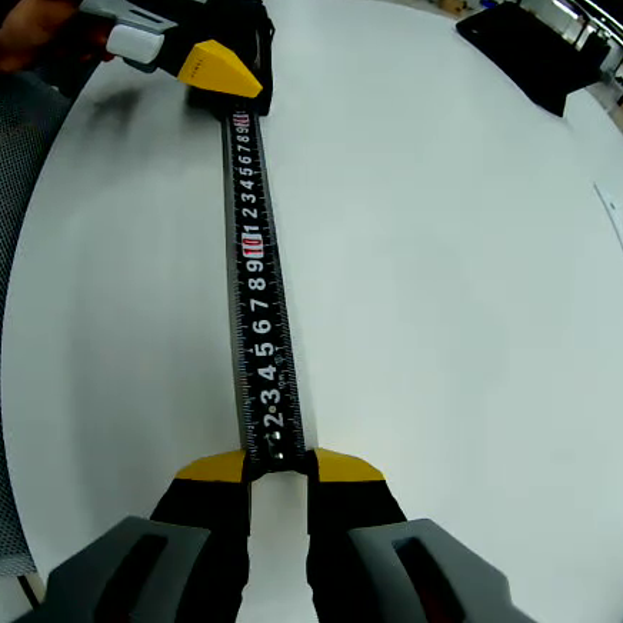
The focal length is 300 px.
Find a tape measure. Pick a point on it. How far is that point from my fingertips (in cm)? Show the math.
Where the fingertips would meet: at (288, 438), depth: about 12.5 cm
Tape measure: at (263, 345), depth: about 11.9 cm
Forward = object depth - fingertip depth = 11.9 - 12.5 = -0.6 cm
Right of the fingertips: about -1.1 cm
Down from the fingertips: about -4.4 cm
Distance = sqrt(forward^2 + right^2 + down^2) = sqrt((-0.6)^2 + (-1.1)^2 + (-4.4)^2) = 4.6 cm
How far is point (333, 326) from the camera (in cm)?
14.3
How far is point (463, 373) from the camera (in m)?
0.135
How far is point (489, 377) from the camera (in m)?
0.134
